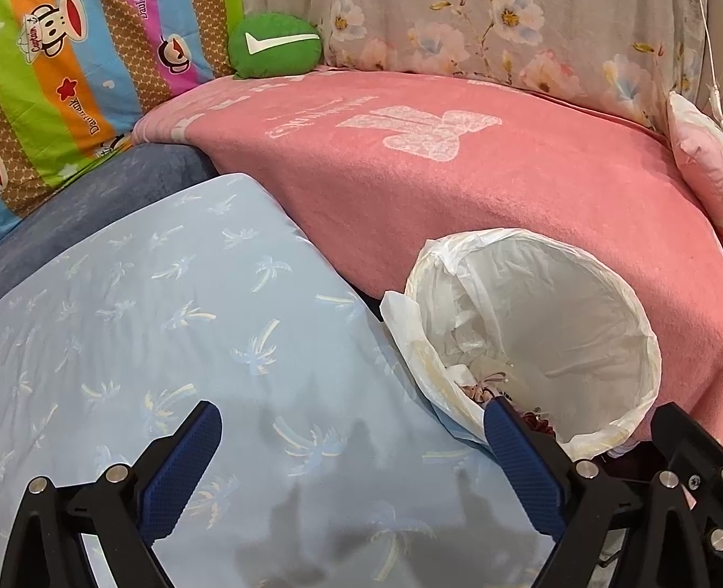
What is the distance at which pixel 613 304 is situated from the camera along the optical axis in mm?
278

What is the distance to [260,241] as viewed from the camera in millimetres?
363

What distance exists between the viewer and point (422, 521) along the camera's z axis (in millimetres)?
164

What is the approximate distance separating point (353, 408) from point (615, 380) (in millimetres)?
270

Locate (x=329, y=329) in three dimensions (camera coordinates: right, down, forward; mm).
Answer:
(-27, 29, 271)

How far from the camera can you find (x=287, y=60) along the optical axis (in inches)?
38.28

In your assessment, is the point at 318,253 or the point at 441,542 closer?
the point at 441,542

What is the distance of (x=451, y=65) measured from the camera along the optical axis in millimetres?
825

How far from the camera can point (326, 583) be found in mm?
138

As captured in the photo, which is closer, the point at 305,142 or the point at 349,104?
the point at 305,142

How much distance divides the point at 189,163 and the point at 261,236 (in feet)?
1.648

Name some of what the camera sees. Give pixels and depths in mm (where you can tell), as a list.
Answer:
- striped monkey-print cushion (21,88)
- green check-mark pillow (275,47): 938 mm
- pale blue cushion (156,332): 275 mm
- white-lined bin (552,299): 353 mm

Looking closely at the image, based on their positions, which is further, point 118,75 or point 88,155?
point 88,155

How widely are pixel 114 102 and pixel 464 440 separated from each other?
1.181 meters

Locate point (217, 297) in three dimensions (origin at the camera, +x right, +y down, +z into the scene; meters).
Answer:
(-0.139, 0.002, 0.303)

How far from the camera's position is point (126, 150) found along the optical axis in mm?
794

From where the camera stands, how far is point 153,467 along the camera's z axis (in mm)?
67

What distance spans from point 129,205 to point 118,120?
46.6 cm
